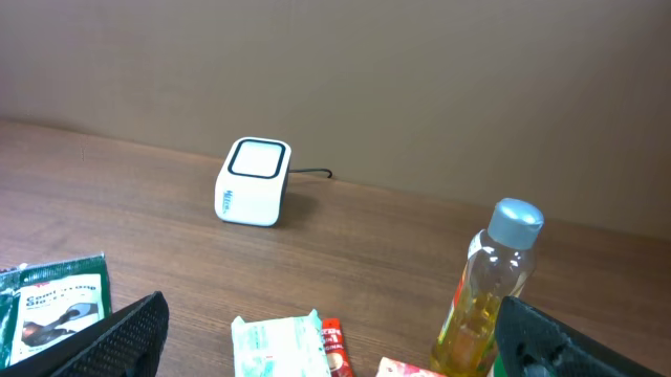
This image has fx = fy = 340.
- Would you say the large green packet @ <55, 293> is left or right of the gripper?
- Left
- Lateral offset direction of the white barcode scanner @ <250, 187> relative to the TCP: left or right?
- Left
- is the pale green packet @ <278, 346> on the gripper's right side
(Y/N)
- N
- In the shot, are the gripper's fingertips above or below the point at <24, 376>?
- Above
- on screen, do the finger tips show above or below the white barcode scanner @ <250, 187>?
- Below
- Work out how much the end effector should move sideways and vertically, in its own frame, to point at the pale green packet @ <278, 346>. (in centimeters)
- Left 4.3 centimeters, down 15.0 centimeters
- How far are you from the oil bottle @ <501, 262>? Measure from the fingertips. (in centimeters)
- Roughly 18.4 centimeters
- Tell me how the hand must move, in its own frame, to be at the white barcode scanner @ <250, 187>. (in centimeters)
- Left 11.2 centimeters, down 11.8 centimeters, forward 34.0 centimeters
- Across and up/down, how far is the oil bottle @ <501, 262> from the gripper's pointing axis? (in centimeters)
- Right 11.7 centimeters, down 7.4 centimeters
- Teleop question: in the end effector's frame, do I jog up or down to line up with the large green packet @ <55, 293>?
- Down
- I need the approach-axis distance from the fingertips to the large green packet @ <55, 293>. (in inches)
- Roughly 6.6 inches
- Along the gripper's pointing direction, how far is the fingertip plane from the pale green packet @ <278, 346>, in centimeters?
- Roughly 11.6 centimeters
